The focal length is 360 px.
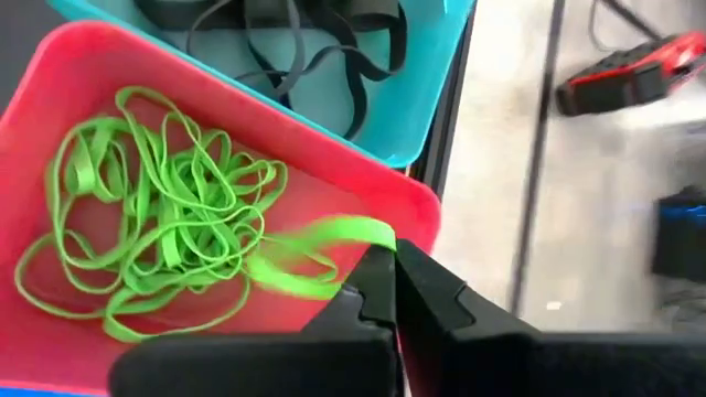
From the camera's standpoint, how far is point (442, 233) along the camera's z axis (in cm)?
131.0

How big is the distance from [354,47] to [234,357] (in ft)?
0.674

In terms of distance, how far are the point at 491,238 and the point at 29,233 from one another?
4.807 ft

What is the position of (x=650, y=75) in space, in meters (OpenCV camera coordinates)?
(1.089, -0.446, 1.287)

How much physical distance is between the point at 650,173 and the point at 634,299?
710 mm

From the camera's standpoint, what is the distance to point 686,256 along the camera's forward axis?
1924 millimetres

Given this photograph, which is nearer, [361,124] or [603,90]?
[361,124]

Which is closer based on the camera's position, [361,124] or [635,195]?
[361,124]

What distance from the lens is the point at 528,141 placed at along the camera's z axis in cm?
151.9

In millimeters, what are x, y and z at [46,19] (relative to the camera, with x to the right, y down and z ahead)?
(-146, -86, 172)

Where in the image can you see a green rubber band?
(325,234)

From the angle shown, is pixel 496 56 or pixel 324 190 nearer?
pixel 324 190

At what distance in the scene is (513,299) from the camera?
1504 millimetres

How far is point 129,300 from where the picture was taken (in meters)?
0.182

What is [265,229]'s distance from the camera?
21.8 centimetres

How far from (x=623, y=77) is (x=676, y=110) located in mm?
1202

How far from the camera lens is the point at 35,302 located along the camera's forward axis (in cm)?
15.7

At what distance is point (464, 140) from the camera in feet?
4.427
